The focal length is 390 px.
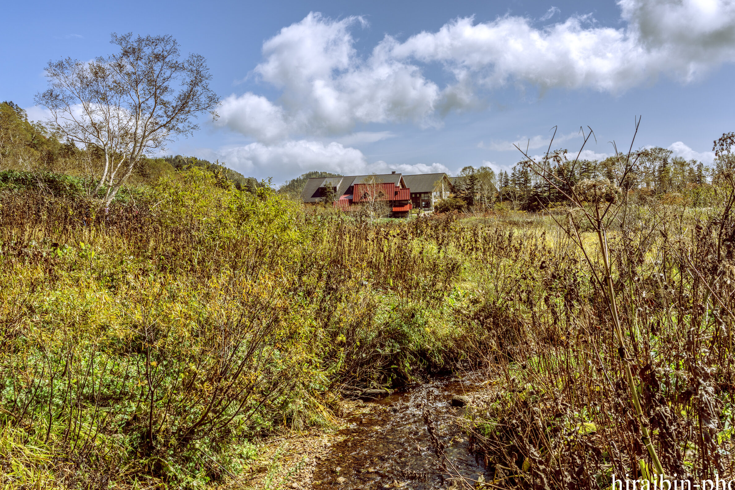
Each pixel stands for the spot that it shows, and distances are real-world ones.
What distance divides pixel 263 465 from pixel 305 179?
2498 inches

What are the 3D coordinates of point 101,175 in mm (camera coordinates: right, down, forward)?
(-15639, -4110, 23071)

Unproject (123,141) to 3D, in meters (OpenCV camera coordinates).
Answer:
(-12.27, -5.20, 19.70)

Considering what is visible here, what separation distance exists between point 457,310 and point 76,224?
274 inches

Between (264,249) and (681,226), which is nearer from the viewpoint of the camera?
(681,226)

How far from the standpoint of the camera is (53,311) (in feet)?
12.8

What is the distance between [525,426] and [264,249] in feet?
14.8

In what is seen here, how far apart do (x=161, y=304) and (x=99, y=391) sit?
1.26 meters

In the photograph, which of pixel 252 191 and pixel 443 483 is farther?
pixel 252 191

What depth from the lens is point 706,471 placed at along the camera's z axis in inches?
52.9

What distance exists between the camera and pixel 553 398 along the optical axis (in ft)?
7.67

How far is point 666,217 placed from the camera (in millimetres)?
5153

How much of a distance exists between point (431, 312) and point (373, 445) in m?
2.35

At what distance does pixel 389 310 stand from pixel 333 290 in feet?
3.18

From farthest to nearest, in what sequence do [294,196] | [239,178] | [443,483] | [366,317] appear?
1. [239,178]
2. [294,196]
3. [366,317]
4. [443,483]

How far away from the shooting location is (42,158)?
23.8 meters

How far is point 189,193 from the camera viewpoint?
6.54 metres

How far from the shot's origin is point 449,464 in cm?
307

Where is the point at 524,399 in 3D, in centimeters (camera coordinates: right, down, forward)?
(116, 114, 286)

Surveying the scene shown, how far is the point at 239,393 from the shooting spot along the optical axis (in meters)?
3.12

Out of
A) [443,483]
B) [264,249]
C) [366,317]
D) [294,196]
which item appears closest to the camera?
[443,483]

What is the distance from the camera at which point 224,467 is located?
3.00 metres
